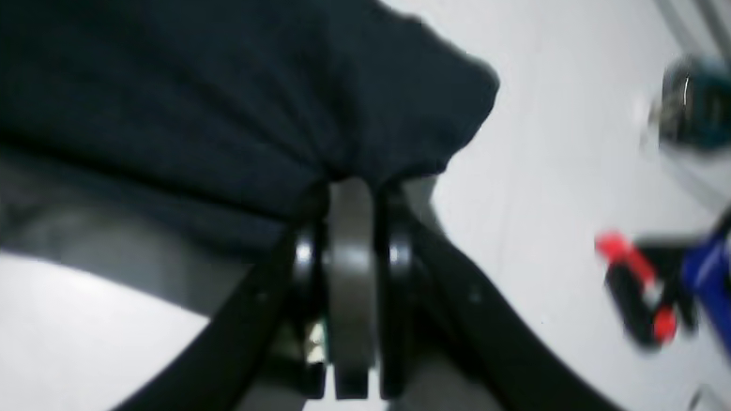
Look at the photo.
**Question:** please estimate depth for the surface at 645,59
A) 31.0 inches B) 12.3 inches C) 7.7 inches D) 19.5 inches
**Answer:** D

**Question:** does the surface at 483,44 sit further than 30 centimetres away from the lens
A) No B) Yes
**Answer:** B

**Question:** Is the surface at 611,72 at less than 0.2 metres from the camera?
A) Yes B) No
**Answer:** B

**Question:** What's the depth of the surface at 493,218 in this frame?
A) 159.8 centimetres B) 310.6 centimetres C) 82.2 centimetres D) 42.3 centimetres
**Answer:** D

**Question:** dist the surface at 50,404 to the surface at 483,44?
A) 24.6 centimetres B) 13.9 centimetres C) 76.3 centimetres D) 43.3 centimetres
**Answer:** D

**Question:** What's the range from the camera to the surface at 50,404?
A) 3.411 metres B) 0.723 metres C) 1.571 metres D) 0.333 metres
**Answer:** D

